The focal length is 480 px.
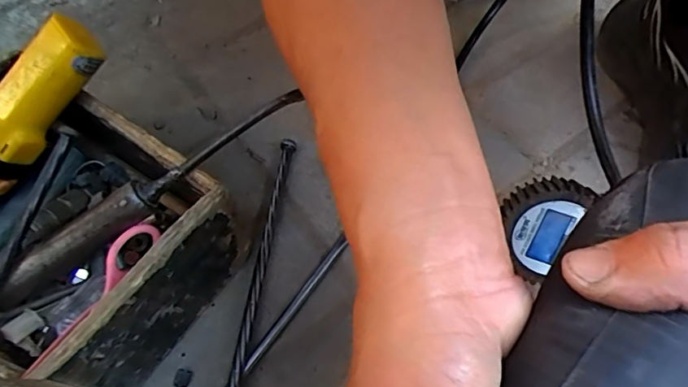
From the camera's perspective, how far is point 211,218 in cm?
29.7

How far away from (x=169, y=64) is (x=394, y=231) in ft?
1.32

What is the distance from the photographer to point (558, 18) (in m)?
0.50

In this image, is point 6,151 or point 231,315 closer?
point 6,151

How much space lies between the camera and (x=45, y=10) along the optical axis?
55.8 centimetres

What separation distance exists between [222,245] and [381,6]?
0.632 feet

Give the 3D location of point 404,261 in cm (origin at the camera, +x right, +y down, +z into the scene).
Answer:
(1.9, 2.2, 15.5)

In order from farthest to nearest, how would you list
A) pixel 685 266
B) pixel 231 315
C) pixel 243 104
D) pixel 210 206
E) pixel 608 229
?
pixel 243 104, pixel 231 315, pixel 210 206, pixel 608 229, pixel 685 266

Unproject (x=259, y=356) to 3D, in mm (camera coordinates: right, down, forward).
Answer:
(-61, 117, 341)

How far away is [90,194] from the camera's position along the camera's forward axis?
0.37m

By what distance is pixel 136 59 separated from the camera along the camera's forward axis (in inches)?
19.14

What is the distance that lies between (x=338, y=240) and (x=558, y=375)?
0.842 ft

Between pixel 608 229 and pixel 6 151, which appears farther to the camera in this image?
pixel 6 151

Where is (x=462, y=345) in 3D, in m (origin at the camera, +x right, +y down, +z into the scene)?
(0.034, 0.045, 0.141)

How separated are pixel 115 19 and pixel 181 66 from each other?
105 mm

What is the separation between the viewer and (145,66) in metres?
0.48

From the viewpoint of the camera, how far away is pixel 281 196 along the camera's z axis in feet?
1.33

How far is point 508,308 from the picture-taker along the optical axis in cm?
16.1

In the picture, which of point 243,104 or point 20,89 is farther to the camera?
point 243,104

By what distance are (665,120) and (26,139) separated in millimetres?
478

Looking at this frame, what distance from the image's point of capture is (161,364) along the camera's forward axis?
1.119 ft

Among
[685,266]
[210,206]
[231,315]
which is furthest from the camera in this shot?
[231,315]

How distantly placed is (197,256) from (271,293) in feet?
0.26
